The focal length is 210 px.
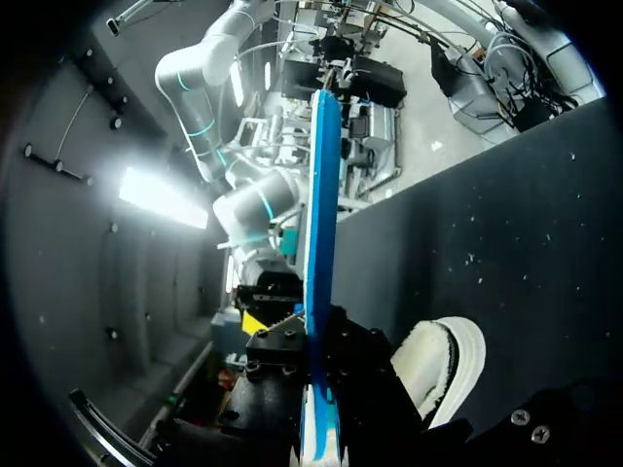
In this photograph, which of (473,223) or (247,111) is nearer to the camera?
(473,223)

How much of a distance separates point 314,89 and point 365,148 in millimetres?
891

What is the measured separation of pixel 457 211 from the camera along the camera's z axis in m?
0.18

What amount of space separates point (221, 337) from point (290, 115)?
2.27 m

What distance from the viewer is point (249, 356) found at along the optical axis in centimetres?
7.2

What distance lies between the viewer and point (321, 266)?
8.6 centimetres

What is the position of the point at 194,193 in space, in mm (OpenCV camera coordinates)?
(-2577, -974, 3546)

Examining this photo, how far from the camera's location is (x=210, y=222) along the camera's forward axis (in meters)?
4.70

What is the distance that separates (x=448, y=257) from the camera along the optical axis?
0.632 feet

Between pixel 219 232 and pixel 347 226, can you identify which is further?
pixel 219 232

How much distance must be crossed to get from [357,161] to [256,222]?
2.04m

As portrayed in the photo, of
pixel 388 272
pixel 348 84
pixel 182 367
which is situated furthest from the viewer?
pixel 182 367

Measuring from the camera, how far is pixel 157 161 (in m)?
2.06

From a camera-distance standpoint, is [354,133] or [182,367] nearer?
[354,133]

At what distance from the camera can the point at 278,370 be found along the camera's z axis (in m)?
0.07

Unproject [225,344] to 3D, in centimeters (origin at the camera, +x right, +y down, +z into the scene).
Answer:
(-88.0, 96.3, 157.8)

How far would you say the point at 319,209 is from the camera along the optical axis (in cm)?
8.1

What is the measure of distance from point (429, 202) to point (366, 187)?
2.12m

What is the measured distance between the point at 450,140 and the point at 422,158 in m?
0.32

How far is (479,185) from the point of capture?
152 mm

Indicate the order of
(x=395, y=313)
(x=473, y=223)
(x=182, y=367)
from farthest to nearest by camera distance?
(x=182, y=367) → (x=395, y=313) → (x=473, y=223)

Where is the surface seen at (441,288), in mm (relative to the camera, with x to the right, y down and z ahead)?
(134, 53, 196)

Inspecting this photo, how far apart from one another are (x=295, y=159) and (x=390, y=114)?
2567 millimetres
